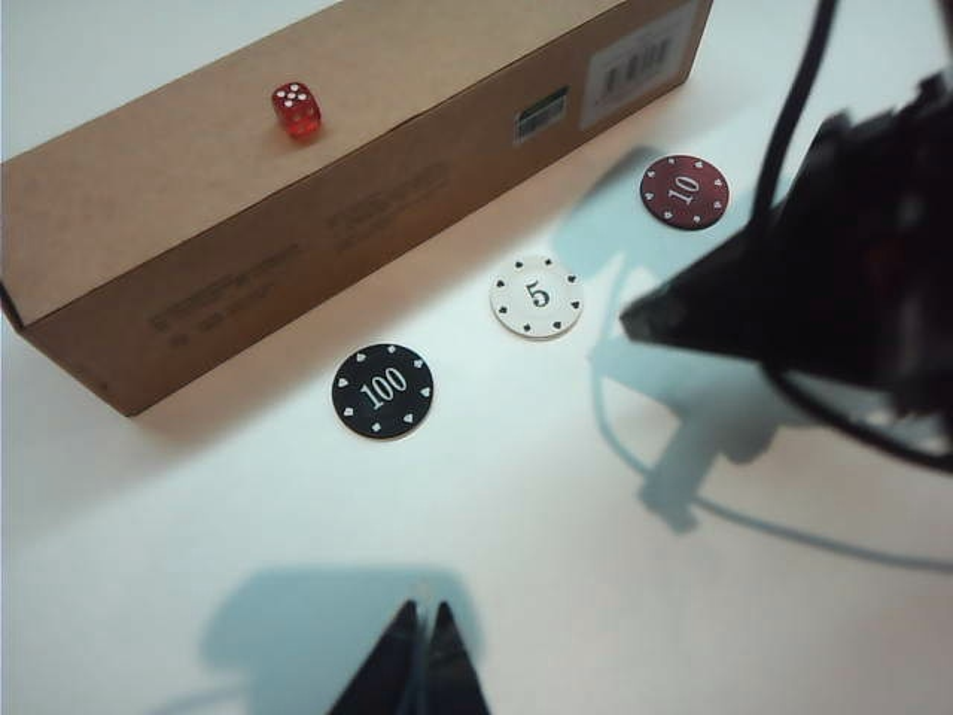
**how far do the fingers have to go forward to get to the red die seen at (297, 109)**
163 mm from the fingertips.

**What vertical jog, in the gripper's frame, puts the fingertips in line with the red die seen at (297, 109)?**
The up/down offset of the red die seen at (297, 109) from the tool axis, in the end effector's frame, is 44 mm up.

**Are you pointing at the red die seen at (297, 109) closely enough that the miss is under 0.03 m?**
no

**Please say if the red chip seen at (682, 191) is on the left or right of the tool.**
The answer is right.

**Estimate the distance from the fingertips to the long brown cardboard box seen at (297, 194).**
approx 165 mm

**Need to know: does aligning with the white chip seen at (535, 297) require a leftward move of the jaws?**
no

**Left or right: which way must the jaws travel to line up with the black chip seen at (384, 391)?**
The black chip seen at (384, 391)? left.

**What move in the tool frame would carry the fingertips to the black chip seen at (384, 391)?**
Go 32 mm to the left, 56 mm down and 154 mm forward.

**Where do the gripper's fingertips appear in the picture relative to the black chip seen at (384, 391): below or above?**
In the picture, the gripper's fingertips are below the black chip seen at (384, 391).

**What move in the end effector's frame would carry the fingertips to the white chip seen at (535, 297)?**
In gripper coordinates, the offset from the fingertips to the white chip seen at (535, 297) is 26 mm to the right, 32 mm down and 190 mm forward.

